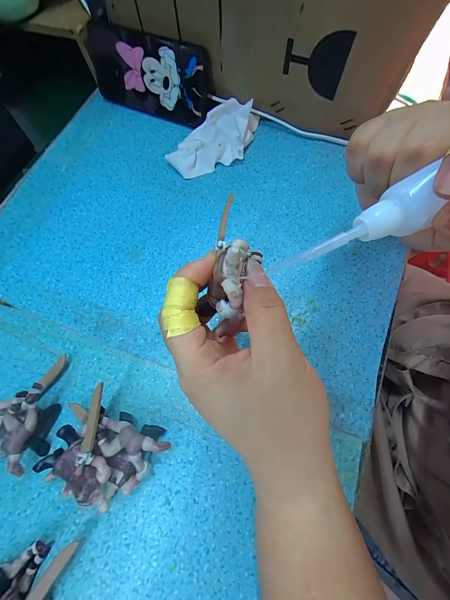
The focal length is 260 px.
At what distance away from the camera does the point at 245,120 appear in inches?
11.54

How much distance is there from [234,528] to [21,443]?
0.551 feet

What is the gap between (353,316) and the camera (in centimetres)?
24.0

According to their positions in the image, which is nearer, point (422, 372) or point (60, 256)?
point (60, 256)

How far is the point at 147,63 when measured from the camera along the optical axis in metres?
0.30

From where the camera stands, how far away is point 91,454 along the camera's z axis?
0.18 metres

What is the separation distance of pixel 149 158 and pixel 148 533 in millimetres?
364

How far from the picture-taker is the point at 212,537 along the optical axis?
0.19m

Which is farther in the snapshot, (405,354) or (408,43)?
(405,354)

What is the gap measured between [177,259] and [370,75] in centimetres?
24.9

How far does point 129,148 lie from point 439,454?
0.48 m

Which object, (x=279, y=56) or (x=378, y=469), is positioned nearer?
(x=279, y=56)

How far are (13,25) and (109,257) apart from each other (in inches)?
13.39

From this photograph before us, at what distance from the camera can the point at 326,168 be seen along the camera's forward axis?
300 mm

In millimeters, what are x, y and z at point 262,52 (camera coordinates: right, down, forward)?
(38, -248, 263)

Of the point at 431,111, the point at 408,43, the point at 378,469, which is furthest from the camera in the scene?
the point at 378,469

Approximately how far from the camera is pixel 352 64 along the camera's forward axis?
239 millimetres

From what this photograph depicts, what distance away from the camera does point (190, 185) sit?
0.982 feet

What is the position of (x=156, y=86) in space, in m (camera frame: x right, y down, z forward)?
(-0.081, -0.254, 0.312)

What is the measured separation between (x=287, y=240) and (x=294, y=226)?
0.77 inches

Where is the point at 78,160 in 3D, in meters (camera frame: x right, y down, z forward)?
(-0.180, -0.171, 0.321)

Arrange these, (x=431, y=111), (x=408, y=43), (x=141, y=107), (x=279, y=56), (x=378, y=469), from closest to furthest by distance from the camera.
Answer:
(x=431, y=111) → (x=408, y=43) → (x=279, y=56) → (x=378, y=469) → (x=141, y=107)

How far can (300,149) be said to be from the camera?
0.31 meters
